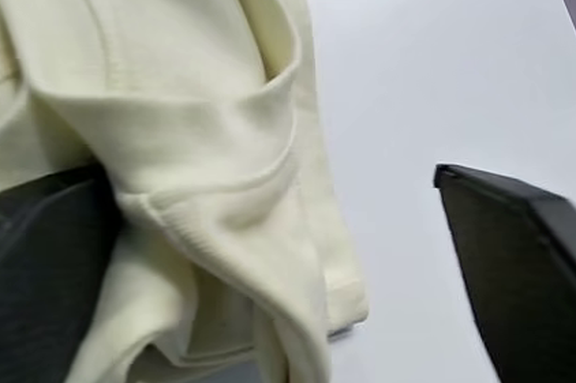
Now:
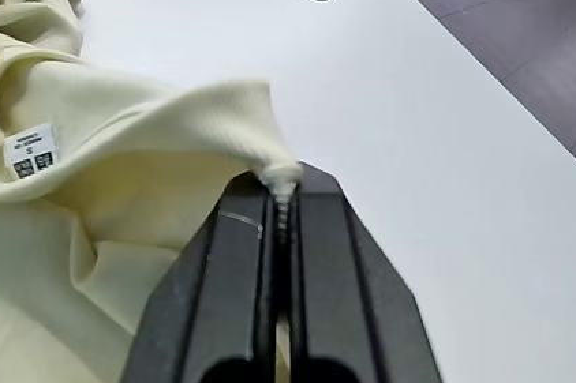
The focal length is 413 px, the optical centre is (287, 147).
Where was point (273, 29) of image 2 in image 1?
out of view
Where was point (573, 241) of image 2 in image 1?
out of view
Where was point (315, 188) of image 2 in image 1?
on the gripper
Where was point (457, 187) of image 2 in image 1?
[548, 182]
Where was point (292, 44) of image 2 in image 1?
out of view
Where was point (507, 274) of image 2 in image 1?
hidden
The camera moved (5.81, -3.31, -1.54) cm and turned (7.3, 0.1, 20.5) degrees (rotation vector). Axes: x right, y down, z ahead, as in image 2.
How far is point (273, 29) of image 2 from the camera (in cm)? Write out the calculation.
Match in image 1: out of view, so can't triangulate
Depth by eye: about 29.7 cm
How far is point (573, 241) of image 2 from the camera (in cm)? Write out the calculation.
Match in image 1: out of view, so can't triangulate
Depth by eye: about 32.2 cm
